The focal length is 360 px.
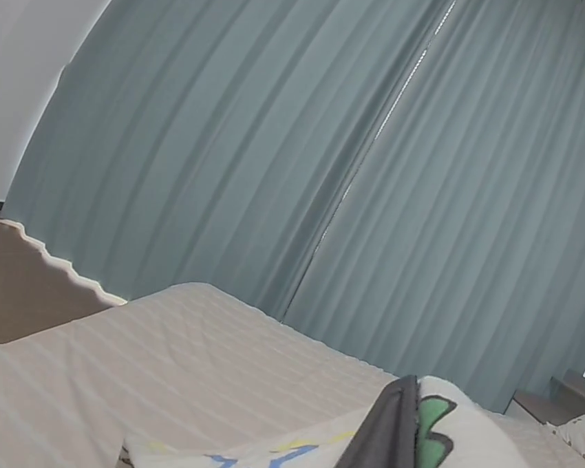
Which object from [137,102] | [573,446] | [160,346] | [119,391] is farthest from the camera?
[137,102]

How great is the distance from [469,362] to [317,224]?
1015 mm

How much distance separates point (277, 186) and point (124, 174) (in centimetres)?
78.0

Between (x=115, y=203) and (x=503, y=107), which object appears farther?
(x=115, y=203)

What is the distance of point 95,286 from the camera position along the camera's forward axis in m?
1.816

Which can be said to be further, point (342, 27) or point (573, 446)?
point (342, 27)

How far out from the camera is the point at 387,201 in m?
1.615

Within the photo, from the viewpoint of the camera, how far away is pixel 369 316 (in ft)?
5.366

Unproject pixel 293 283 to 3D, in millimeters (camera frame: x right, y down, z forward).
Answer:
(1, 228, 1677)

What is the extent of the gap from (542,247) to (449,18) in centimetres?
134.1

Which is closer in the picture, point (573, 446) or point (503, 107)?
point (573, 446)

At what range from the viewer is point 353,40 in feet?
5.304

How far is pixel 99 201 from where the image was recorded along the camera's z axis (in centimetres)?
181.4

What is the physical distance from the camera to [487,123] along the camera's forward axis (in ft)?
5.045

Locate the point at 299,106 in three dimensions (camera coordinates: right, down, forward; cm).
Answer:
(1.4, -60.0, 166.0)

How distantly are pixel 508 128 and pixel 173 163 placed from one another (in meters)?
1.684

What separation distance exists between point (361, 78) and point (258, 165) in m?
0.646

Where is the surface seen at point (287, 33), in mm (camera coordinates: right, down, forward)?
(-75, -988, 1660)

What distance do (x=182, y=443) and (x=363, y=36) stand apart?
5.770 feet

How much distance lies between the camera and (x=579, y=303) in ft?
4.916

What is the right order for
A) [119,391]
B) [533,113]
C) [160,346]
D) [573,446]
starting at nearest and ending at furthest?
[119,391] → [160,346] → [573,446] → [533,113]

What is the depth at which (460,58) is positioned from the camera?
60.90 inches

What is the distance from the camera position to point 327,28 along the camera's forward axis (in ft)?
5.359
